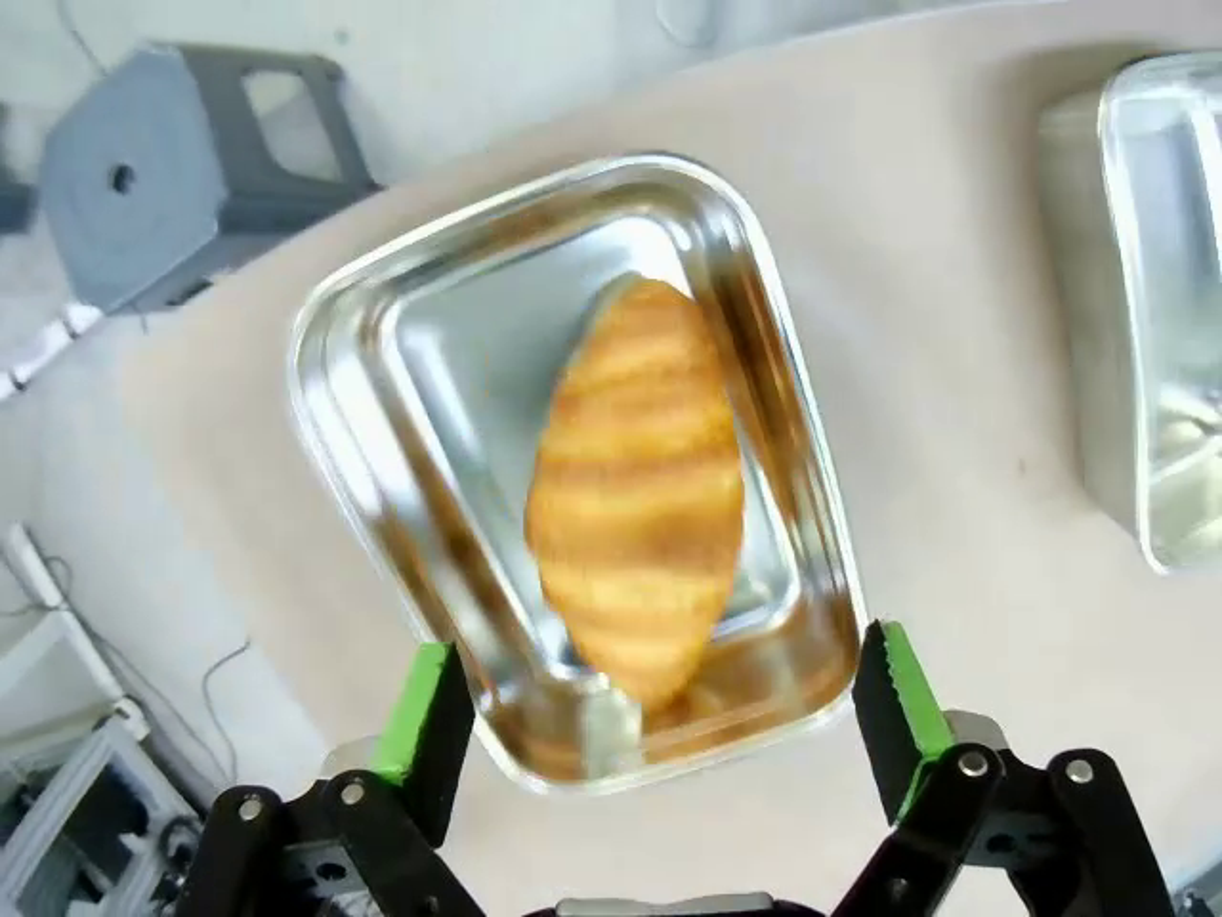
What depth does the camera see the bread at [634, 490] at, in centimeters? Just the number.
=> 19.5
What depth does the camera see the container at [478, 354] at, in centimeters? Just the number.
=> 22.0
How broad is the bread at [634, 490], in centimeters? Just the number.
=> 6.4
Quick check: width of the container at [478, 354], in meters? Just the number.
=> 0.128
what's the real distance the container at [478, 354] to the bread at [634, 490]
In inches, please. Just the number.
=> 2.8
